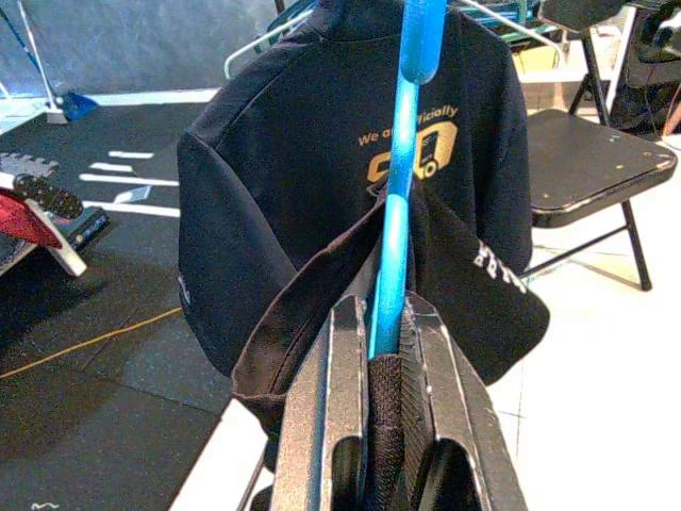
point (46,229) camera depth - 116.3 cm
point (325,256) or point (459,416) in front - Point (459,416)
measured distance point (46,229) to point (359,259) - 130.8 cm
